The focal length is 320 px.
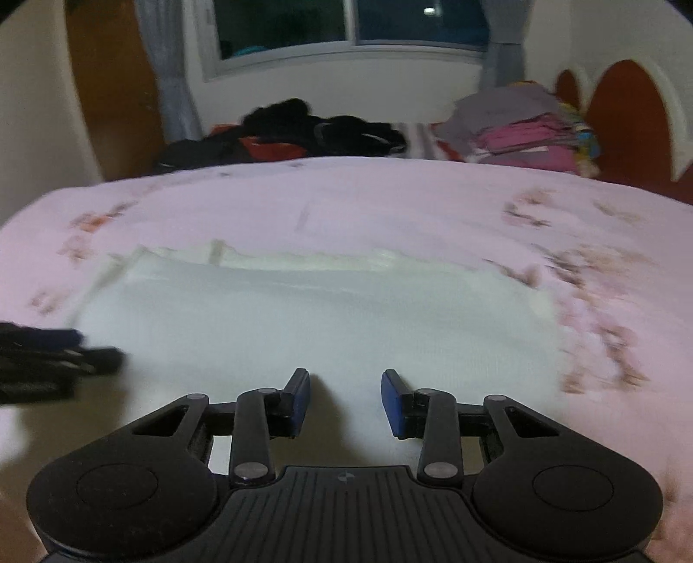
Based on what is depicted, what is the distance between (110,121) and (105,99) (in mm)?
185

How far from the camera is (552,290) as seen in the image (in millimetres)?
215

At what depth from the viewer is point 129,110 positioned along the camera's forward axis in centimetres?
158.2

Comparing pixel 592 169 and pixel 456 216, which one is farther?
pixel 592 169

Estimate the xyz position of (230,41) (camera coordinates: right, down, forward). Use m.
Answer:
(-0.679, -1.543, 1.386)

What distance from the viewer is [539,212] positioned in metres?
0.294

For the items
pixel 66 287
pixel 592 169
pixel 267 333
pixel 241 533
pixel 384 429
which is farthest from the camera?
pixel 592 169

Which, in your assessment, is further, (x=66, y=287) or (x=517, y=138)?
(x=517, y=138)

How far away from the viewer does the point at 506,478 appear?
0.051 meters

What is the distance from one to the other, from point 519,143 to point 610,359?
1086mm

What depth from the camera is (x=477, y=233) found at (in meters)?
0.274

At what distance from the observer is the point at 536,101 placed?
3.160 feet

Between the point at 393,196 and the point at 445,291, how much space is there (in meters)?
0.147

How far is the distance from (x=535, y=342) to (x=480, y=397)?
59mm

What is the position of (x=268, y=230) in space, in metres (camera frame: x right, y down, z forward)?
(-0.071, -0.065, 0.293)

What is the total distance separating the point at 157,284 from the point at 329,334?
0.166m

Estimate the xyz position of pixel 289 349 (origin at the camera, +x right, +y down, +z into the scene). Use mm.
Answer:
(-33, 30, 192)

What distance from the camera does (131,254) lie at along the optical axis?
290 mm

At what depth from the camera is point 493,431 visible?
0.072 meters

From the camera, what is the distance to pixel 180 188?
397 millimetres

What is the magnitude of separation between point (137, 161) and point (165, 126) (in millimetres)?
513

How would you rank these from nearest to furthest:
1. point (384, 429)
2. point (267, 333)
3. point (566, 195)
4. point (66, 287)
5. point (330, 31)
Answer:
point (384, 429) → point (267, 333) → point (66, 287) → point (566, 195) → point (330, 31)

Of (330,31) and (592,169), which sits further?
(330,31)
